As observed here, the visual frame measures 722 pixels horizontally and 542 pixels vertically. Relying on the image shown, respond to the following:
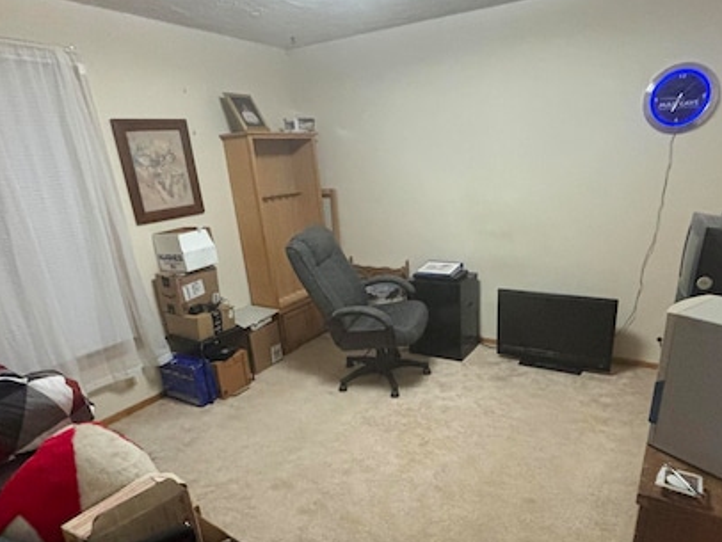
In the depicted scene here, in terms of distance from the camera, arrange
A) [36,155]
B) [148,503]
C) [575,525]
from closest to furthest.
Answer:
[148,503] → [575,525] → [36,155]

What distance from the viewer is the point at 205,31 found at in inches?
134

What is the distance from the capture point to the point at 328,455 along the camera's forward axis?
2.31m

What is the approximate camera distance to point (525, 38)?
305 centimetres

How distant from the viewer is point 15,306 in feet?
7.92

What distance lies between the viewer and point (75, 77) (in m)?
2.66

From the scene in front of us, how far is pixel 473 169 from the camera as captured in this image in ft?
11.2

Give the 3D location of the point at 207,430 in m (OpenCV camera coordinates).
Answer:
(-0.89, 0.95, 2.67)

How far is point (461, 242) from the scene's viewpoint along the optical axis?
3.57 m

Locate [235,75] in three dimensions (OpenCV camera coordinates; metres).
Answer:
(-0.89, -1.39, 3.62)

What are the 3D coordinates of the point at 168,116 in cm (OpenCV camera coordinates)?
(-122, -96, 319)

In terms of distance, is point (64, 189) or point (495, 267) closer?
point (64, 189)

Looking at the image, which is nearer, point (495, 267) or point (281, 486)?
point (281, 486)

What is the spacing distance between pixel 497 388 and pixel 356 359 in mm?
986

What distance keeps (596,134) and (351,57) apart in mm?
1905

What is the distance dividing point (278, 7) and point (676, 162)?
2.53 m

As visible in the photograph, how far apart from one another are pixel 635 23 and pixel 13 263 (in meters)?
3.59

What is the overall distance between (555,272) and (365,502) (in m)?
2.12

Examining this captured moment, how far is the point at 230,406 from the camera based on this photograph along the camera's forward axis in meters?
2.93

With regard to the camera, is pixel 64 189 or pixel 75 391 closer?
pixel 75 391

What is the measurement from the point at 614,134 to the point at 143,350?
3268 mm

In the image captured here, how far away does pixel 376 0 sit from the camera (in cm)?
292

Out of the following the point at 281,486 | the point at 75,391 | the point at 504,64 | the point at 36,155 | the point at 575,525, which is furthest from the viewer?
the point at 504,64
